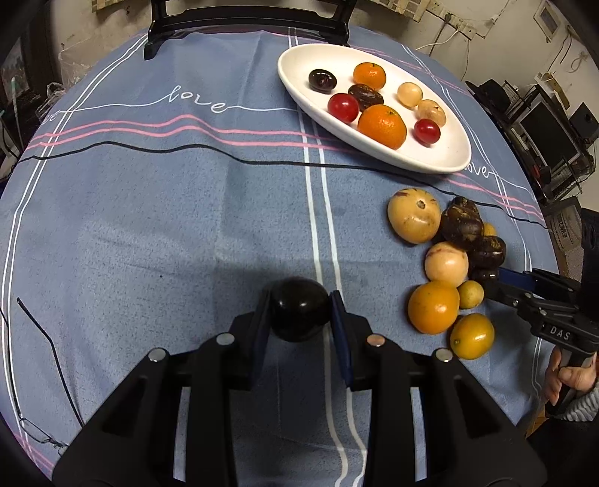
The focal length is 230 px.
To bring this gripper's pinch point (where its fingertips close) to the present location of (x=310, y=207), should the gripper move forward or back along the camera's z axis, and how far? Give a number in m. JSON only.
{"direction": "forward", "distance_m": 0.038}

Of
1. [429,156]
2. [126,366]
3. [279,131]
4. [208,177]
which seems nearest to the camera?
[126,366]

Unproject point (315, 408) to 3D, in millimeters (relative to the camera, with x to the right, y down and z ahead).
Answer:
(9, 103, 110)

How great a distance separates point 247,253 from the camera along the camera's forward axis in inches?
5.54

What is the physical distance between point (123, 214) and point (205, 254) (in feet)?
0.24

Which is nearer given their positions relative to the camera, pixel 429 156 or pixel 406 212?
pixel 406 212

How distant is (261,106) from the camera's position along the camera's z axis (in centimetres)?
20.1

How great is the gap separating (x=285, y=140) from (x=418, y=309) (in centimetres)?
16.8

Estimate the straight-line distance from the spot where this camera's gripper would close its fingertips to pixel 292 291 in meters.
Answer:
0.02

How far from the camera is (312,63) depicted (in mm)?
240

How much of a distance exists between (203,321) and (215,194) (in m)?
0.09

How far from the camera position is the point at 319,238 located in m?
0.16

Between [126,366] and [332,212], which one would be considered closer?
[126,366]

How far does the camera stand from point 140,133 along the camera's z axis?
0.15m

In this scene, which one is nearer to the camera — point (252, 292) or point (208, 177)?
point (252, 292)

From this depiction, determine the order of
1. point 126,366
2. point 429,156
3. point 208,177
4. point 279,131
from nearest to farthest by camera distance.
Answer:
point 126,366 → point 208,177 → point 279,131 → point 429,156

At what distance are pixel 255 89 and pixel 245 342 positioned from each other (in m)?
0.24

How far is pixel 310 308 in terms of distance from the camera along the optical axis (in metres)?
0.11

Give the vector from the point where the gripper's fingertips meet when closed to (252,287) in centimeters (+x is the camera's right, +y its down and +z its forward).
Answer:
(-2.8, -0.5, 0.3)

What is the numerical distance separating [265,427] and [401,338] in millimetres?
107

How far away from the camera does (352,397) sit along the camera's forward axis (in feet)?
0.38

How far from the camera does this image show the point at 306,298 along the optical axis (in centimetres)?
10.9

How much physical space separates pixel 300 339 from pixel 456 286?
5.23 inches

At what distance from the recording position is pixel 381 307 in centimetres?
14.7

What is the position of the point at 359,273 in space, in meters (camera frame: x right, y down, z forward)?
(0.042, 0.025, 0.155)

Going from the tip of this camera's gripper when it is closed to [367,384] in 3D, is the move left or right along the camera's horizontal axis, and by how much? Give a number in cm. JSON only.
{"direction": "right", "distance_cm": 2.4}

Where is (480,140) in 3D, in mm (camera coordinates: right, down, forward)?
(327, -175, 290)
